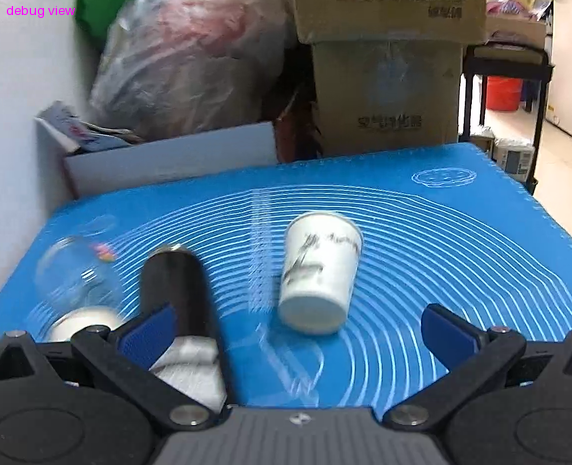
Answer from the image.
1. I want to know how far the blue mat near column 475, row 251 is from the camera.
34.0 cm
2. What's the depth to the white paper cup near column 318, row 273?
27.1 cm
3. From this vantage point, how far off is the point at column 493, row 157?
66.0 cm
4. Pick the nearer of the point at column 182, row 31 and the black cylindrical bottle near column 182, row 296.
the black cylindrical bottle near column 182, row 296
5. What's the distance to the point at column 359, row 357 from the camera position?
26.7 cm
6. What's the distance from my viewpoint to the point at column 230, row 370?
22.9 cm
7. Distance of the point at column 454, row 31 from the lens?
41.3 cm
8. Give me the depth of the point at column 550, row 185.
124.9 cm
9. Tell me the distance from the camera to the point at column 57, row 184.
56.2 cm
